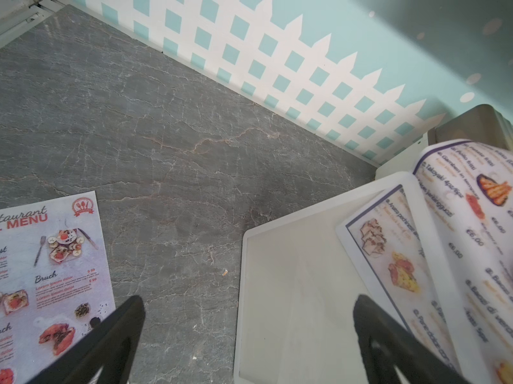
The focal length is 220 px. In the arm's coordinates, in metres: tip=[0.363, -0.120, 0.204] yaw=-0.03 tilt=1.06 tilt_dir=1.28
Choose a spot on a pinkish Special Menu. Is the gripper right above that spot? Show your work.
Pinkish Special Menu: pixel (24, 293)
Spot straight below the gripper: (177, 316)
Error right in the image: about -0.145 m
Error up in the image: about 0.017 m
Image right, in the arm's axes = (cos(yaw), sin(yaw)) = (cos(-0.03), sin(-0.03)) = (1.000, -0.030)
Image up, in the arm's axes = (-sin(yaw), cos(yaw)) = (0.030, 1.000)
Move = error right * image right + error up * image up = -0.145 * (1.000, -0.030) + 0.017 * (0.030, 1.000) = (-0.144, 0.021) m
New position = tip + move = (0.363, -0.120) + (-0.144, 0.021) = (0.219, -0.099) m
Distance to move = sqrt((-0.144)^2 + 0.021^2) = 0.146 m
Lined up (within 0.02 m)? 0.146 >= 0.02, so no
